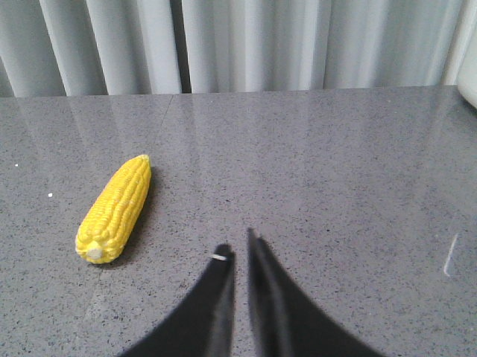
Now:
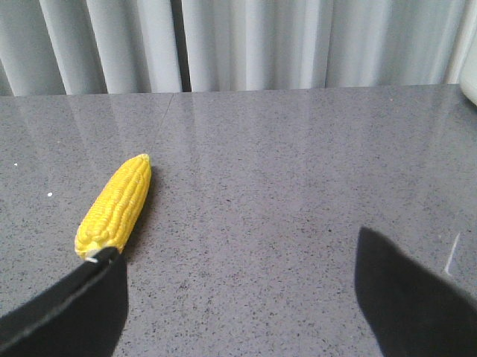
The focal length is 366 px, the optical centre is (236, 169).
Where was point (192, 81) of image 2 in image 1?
[192, 82]
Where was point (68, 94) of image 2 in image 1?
[69, 95]
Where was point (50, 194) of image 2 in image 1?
[50, 194]
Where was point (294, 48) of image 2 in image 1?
[293, 49]
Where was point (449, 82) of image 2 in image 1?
[446, 83]
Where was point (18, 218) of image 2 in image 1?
[18, 218]
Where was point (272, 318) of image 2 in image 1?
hidden
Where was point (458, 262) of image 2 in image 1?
[455, 261]
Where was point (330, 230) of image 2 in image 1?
[328, 230]
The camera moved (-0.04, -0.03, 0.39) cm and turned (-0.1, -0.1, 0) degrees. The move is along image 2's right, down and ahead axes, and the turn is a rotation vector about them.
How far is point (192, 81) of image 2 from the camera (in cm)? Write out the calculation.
Match in image 1: (192, 82)
Lens distortion: small
With the camera's turn undone = (192, 82) rotated by (0.1, 0.1, 0) degrees = (193, 81)
Parallax in x = 193 - 192 = 1 px, too small to triangulate
Depth by eye ≈ 75.4 cm
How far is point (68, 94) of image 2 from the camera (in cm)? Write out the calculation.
Match in image 1: (69, 95)
Lens distortion: small
With the camera's turn undone = (69, 95) rotated by (0.1, 0.1, 0) degrees = (70, 94)
Parallax in x = 70 - 68 = 2 px, too small to triangulate
Depth by eye ≈ 76.1 cm
